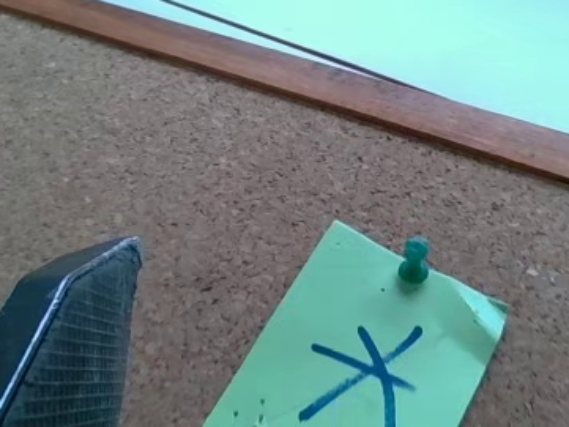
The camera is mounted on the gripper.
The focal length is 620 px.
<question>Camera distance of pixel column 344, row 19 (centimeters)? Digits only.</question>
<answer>23.2</answer>
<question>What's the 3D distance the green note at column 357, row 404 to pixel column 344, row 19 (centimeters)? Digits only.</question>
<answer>14.5</answer>
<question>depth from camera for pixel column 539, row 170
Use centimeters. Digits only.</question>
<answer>18.7</answer>
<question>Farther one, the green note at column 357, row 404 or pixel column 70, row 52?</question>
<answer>pixel column 70, row 52</answer>
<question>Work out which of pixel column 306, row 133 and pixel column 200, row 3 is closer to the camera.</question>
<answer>pixel column 306, row 133</answer>
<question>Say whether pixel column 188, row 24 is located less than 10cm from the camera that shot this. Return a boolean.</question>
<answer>False</answer>
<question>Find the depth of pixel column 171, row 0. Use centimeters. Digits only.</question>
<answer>24.6</answer>
